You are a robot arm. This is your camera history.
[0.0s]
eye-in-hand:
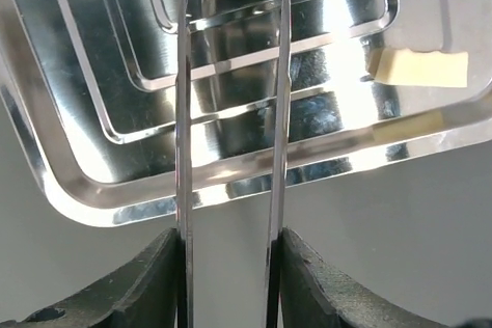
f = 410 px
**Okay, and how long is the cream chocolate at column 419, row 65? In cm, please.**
My estimate is 3.9 cm.

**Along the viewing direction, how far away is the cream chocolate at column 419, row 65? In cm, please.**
It's about 18.2 cm away.

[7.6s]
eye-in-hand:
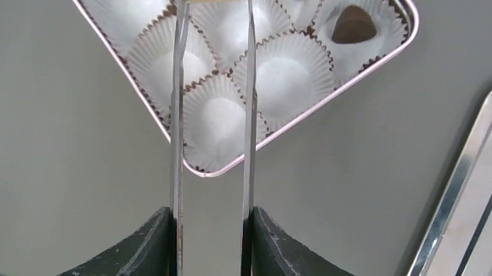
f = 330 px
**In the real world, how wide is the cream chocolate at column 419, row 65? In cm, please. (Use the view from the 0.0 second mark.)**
Around 1.5 cm, I'd say.

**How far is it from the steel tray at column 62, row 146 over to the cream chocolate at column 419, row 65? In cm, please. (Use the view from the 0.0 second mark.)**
Looks like 17.9 cm.

